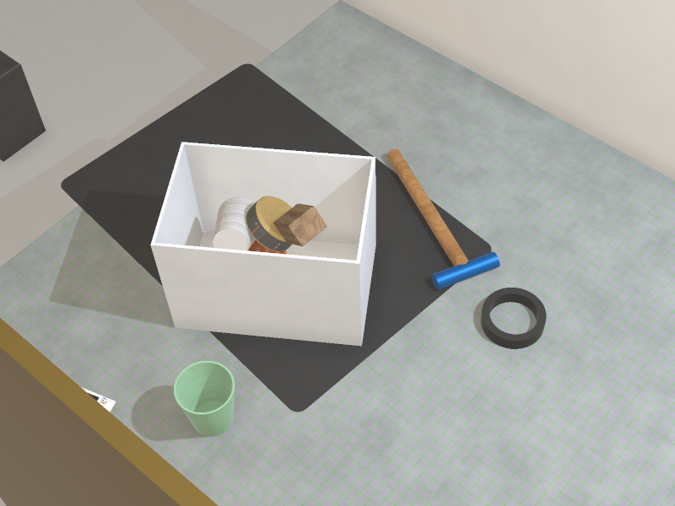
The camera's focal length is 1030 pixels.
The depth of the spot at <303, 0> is 309 cm.
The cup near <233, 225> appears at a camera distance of 155 cm.
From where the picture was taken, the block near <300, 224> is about 149 cm away.
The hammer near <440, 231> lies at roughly 171 cm from the camera.
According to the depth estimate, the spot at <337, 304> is 152 cm from the camera.
